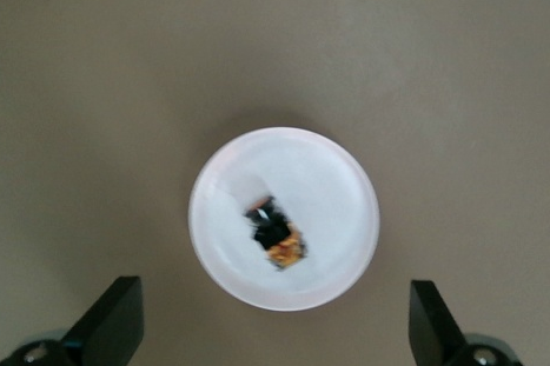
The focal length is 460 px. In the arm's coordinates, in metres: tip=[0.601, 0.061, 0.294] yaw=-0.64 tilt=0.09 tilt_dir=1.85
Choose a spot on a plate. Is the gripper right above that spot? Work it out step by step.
Plate: at (324, 193)
Spot straight below the gripper: (316, 167)
Error right in the image ≈ 0.008 m
Error up in the image ≈ -0.025 m
Image right, in the arm's axes = (cos(yaw), sin(yaw)) = (cos(-0.64), sin(-0.64)) = (0.802, -0.597)
Image up, in the arm's axes = (-sin(yaw), cos(yaw)) = (0.597, 0.802)
Move = error right · image right + error up · image up = 0.008 · (0.802, -0.597) + (-0.025) · (0.597, 0.802) = (-0.009, -0.025) m
Goal = tip + move = (0.601, 0.061) + (-0.009, -0.025) = (0.592, 0.036) m
Length of the move = √((-0.009)² + (-0.025)²) = 0.027 m
Lined up (within 0.02 m)? 0.027 ≥ 0.02, so no
